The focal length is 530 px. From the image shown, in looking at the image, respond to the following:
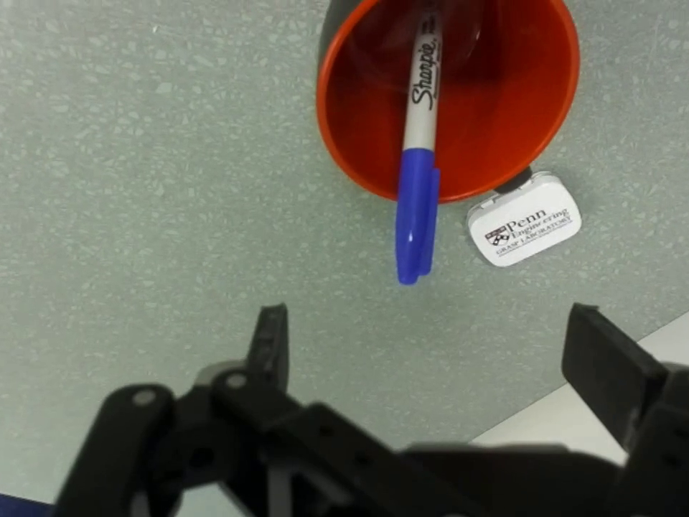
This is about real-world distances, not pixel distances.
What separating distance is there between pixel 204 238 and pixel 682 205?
0.296 metres

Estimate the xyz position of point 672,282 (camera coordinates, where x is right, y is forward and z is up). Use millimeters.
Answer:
(229, 379, -17)

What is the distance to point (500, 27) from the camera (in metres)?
0.230

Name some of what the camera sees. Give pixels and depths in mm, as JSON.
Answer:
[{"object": "pen", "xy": [417, 156], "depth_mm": 200}, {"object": "black mug cup", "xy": [510, 122], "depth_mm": 214}]

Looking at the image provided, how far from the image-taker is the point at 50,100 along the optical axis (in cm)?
26.3

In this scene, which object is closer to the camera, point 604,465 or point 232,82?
point 604,465

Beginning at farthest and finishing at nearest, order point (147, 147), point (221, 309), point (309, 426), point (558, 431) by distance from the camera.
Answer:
point (558, 431)
point (221, 309)
point (147, 147)
point (309, 426)

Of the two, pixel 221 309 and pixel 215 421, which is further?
pixel 221 309

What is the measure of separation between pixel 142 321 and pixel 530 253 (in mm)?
272

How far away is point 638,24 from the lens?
0.839 ft

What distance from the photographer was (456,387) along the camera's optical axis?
1.500ft

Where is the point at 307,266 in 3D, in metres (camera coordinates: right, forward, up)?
(-0.025, 0.353, -0.005)

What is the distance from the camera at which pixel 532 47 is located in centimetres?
20.2

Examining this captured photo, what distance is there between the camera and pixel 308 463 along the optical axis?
85mm

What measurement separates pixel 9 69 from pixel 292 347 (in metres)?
0.258

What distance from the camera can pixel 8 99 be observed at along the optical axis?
0.261 m

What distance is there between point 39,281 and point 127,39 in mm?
188

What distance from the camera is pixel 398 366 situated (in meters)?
0.434
